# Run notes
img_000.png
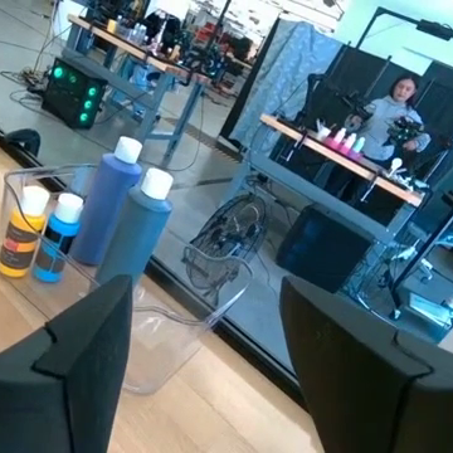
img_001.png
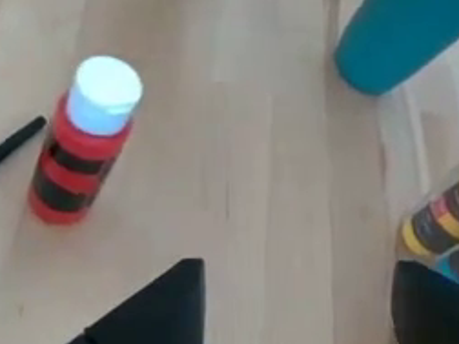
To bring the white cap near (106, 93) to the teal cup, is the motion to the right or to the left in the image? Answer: right
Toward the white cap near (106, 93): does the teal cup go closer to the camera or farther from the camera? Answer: closer
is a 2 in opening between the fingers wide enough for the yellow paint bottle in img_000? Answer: Yes
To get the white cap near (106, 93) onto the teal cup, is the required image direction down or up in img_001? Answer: up
